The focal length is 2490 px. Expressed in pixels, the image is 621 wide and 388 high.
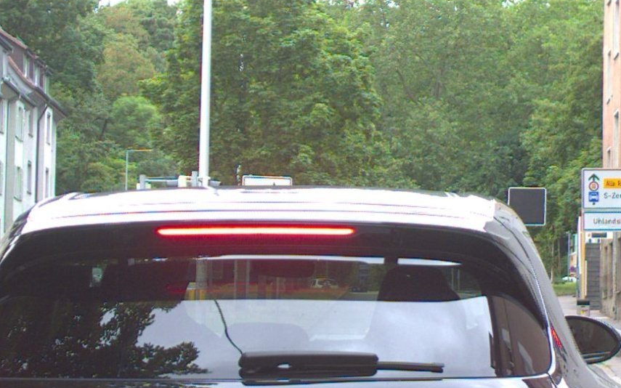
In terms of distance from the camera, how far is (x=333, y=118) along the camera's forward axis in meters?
61.6

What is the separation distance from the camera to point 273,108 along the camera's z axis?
61.5 metres

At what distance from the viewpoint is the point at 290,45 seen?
62245 millimetres

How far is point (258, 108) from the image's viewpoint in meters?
61.1

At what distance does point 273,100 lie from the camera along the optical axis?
206ft

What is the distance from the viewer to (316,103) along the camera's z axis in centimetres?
6256

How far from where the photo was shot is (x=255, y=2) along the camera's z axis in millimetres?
61991
